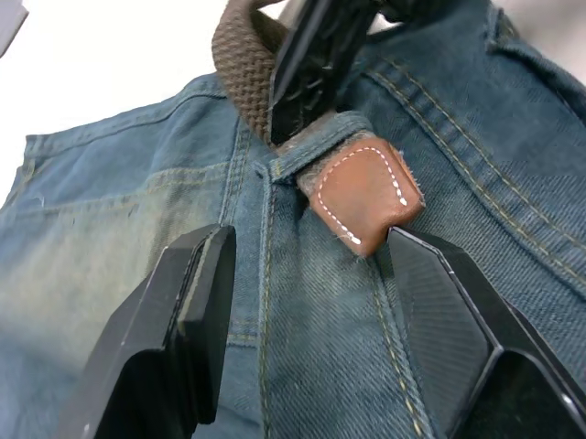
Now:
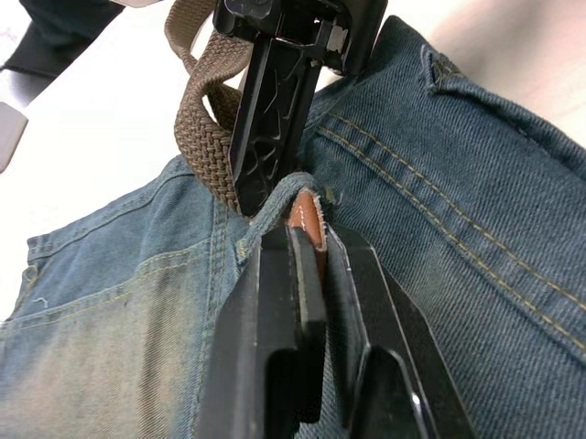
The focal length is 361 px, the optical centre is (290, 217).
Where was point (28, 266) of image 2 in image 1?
[24, 163]
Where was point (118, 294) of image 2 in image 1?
[123, 202]
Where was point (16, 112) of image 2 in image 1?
[16, 3]
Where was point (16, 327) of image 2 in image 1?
[7, 220]
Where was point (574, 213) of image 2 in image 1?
out of view
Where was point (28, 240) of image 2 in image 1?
[27, 137]
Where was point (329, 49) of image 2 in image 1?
out of view
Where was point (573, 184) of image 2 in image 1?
out of view
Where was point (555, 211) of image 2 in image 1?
out of view
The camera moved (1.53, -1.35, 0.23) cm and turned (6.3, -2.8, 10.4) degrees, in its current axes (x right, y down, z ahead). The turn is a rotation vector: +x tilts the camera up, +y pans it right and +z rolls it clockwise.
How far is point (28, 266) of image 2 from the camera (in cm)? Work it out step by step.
Same point in image 1: (24, 163)
Lens distortion: small
Corrected for the turn = (24, 163) rotated by (-6.3, 2.8, -10.4) degrees = (49, 249)
Parallax in x = 49 - 28 = 21 px
Pixels from centre = 49 - 290 = -241 px
Depth = (focal length * move right - pixels from centre * move ahead) / parallax = (361 * 1.53 - (-241) * 0.23) / 21 = (552.33 - (-55.43)) / 21 = 607.76 / 21 = 28.9 cm
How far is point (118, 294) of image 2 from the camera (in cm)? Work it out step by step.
Same point in image 1: (123, 202)
Lens distortion: small
Corrected for the turn = (123, 202) rotated by (-6.3, 2.8, -10.4) degrees = (147, 270)
Parallax in x = 147 - 118 = 29 px
Pixels from centre = 147 - 290 = -143 px
Depth = (focal length * move right - pixels from centre * move ahead) / parallax = (361 * 1.53 - (-143) * 0.23) / 29 = (552.33 - (-32.89)) / 29 = 585.22 / 29 = 20.2 cm
